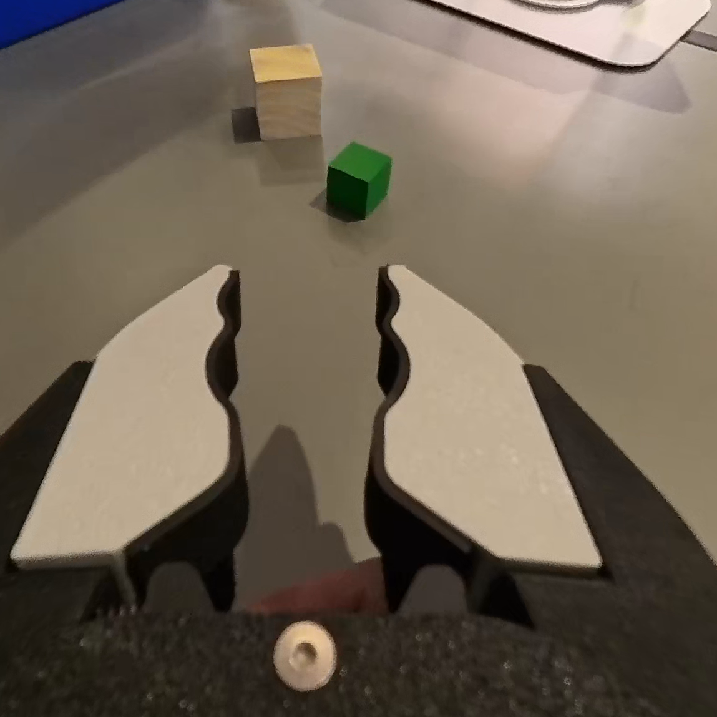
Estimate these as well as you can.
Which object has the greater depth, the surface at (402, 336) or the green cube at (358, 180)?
green cube at (358, 180)
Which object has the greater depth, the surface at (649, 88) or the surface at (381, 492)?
surface at (649, 88)
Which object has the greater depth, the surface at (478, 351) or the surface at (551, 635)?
surface at (478, 351)
